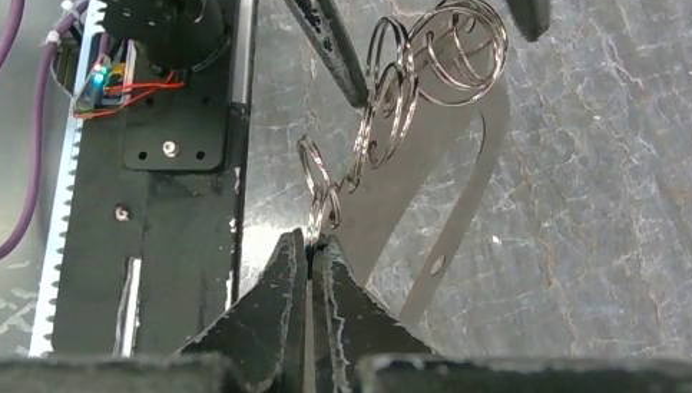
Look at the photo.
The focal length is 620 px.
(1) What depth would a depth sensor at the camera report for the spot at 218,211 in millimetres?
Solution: 403 millimeters
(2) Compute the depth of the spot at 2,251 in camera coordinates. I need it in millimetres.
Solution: 369 millimeters
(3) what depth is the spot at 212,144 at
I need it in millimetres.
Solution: 406 millimeters
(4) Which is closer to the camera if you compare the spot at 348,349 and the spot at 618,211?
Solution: the spot at 348,349
